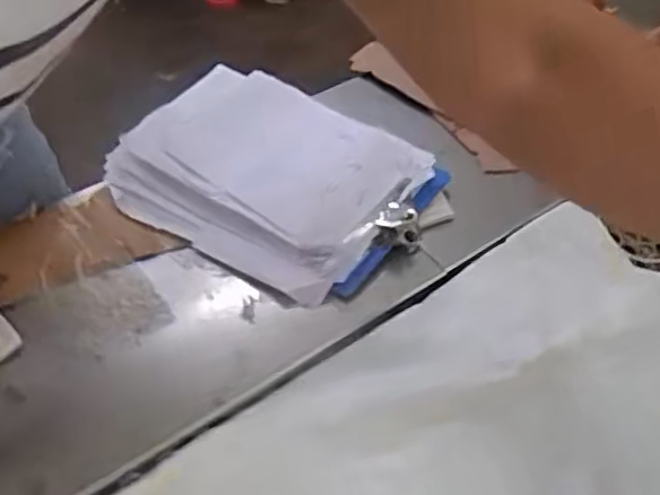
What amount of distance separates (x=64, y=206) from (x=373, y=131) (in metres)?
0.255

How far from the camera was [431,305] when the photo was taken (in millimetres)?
497

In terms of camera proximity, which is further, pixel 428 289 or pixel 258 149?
pixel 258 149

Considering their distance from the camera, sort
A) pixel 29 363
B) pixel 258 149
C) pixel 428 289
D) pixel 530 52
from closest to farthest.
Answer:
pixel 530 52 → pixel 29 363 → pixel 428 289 → pixel 258 149

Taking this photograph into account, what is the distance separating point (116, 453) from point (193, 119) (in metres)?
0.277

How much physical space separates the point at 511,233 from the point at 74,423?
1.087 feet

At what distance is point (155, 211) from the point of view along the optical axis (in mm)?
538

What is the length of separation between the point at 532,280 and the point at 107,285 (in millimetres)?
302

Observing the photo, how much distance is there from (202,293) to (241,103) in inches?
7.29

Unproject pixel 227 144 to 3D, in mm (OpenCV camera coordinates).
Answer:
(-82, -83, 565)

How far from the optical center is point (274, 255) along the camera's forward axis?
0.505m

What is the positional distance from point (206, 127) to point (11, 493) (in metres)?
0.305

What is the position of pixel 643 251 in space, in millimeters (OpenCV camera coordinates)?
(247, 3, 555)

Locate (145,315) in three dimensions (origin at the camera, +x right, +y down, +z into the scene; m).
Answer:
(-0.127, 0.047, 0.482)

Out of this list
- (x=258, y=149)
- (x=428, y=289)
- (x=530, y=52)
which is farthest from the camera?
(x=258, y=149)

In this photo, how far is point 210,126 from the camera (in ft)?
1.891

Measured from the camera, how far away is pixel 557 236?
518mm

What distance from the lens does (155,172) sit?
0.548 metres

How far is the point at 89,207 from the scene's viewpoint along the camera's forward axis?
0.550 m

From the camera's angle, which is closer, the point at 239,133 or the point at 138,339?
the point at 138,339

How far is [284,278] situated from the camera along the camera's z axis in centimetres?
49.6

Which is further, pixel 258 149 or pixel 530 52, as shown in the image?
pixel 258 149

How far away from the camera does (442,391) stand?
0.454m
